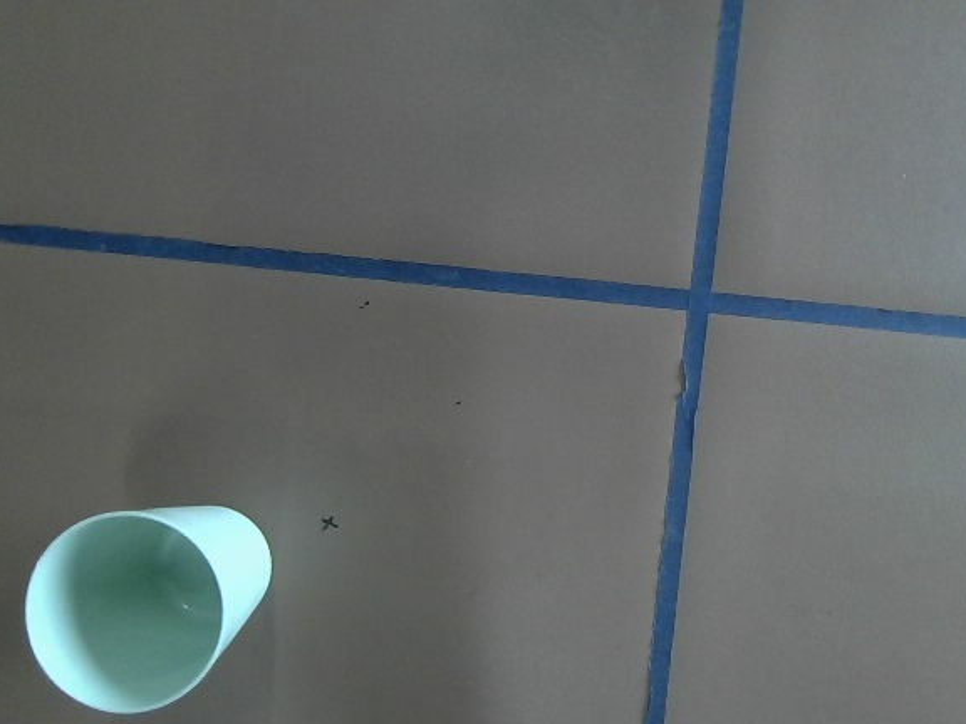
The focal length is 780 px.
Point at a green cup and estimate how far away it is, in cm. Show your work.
Position in the image: (140, 595)
Edges: (142, 511), (157, 707)
Span in pixels = sqrt((157 - 142)**2 + (707 - 511)**2) = 197 px
True span ~ 8.4 cm
Distance from the camera = focal length * true span / span in pixels = 780 * 8.4 / 197 = 33.3 cm
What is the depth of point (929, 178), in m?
0.368
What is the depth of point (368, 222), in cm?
37.0
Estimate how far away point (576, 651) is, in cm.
37.3
